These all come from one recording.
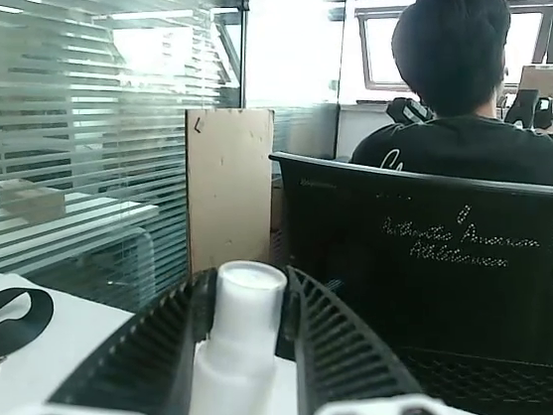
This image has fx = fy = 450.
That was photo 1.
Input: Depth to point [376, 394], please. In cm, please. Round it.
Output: It's roughly 8 cm from the lens.
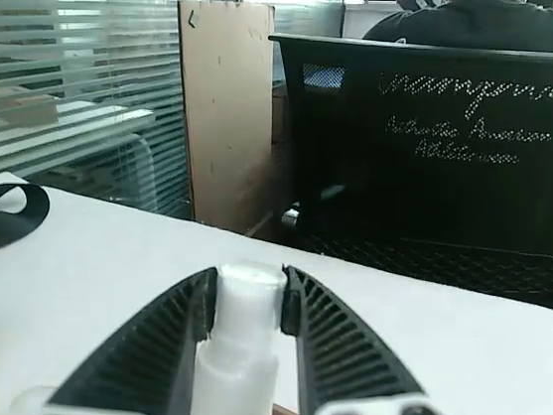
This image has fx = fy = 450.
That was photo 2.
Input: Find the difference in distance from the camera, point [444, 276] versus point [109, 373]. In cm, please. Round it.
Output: 62 cm.
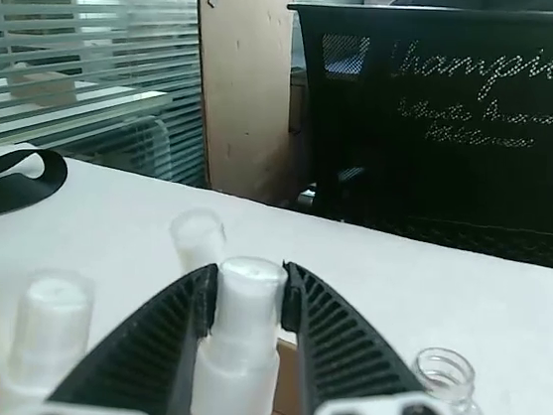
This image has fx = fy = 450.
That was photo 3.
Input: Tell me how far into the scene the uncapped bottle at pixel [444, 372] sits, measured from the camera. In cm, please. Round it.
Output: About 32 cm.
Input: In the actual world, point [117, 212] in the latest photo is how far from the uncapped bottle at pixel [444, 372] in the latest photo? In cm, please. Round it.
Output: My estimate is 38 cm.
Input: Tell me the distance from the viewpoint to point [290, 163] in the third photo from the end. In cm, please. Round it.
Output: Approximately 66 cm.
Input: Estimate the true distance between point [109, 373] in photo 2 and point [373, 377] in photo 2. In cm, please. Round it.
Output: roughly 5 cm
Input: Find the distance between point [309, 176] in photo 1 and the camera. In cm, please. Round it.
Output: It's roughly 66 cm from the lens.
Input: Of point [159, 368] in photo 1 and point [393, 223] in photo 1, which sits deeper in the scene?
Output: Point [393, 223] in photo 1 is further away.
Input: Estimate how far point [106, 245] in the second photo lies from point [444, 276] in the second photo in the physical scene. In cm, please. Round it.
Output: Approximately 51 cm.
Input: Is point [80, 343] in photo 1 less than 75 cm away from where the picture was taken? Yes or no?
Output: Yes
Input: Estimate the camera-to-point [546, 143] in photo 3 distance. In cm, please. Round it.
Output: Depth: 58 cm.
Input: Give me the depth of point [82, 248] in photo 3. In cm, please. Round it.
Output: Its depth is about 44 cm.
